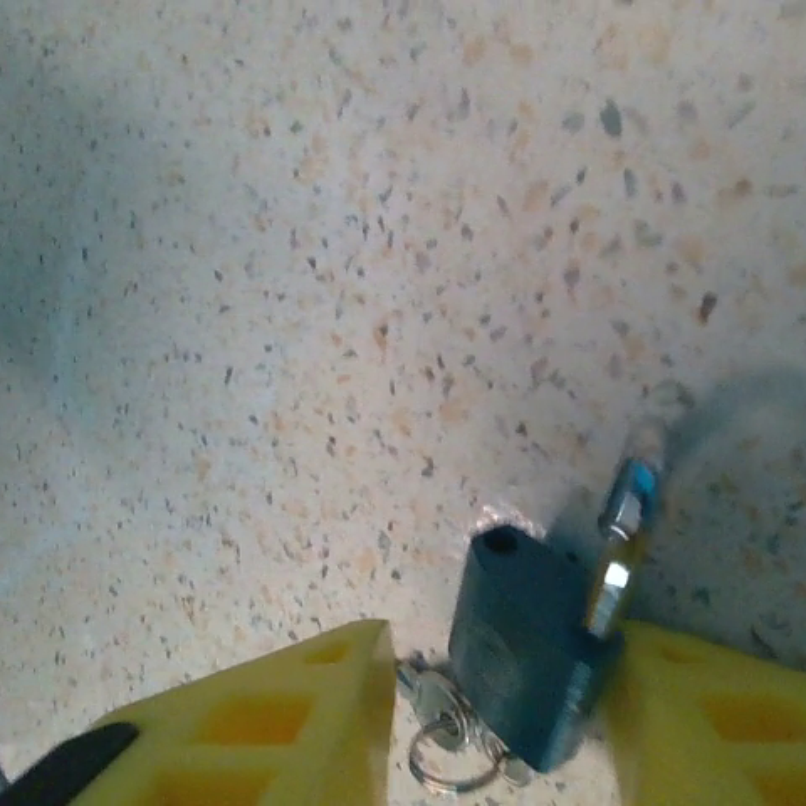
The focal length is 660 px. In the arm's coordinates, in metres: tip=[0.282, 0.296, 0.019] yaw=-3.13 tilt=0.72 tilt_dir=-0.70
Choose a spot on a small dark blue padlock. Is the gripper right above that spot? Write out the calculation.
Small dark blue padlock: at (521, 652)
Where the gripper would land: (502, 653)
Gap right in the image ~ 0.008 m
Gap up in the image ~ 0.004 m
Image right, in the arm's axes = (cos(yaw), sin(yaw)) = (cos(-3.13), sin(-3.13)) = (-1.000, -0.012)
Image up, in the arm's axes = (-sin(yaw), cos(yaw)) = (0.012, -1.000)
Move = gap right * image right + gap up * image up = 0.008 * (-1.000, -0.012) + 0.004 * (0.012, -1.000) = (-0.008, -0.004) m
Target = tip + move = (0.282, 0.296) + (-0.008, -0.004) = (0.274, 0.292) m
Distance to move = sqrt((-0.008)**2 + (-0.004)**2) = 0.009 m
Lined up (within 0.02 m)? 0.009 < 0.02, so yes
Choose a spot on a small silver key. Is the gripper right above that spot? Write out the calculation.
Small silver key: at (440, 739)
Where the gripper would land: (502, 653)
Gap right in the image ~ -0.020 m
Gap up in the image ~ -0.024 m
Image right, in the arm's axes = (cos(yaw), sin(yaw)) = (cos(-3.13), sin(-3.13)) = (-1.000, -0.012)
Image up, in the arm's axes = (-sin(yaw), cos(yaw)) = (0.012, -1.000)
Move = gap right * image right + gap up * image up = -0.020 * (-1.000, -0.012) + (-0.024) * (0.012, -1.000) = (0.020, 0.024) m
Target = tip + move = (0.282, 0.296) + (0.020, 0.024) = (0.302, 0.320) m
Distance to move = sqrt(0.020**2 + 0.024**2) = 0.031 m
Lined up (within 0.02 m)? 0.031 >= 0.02, so no
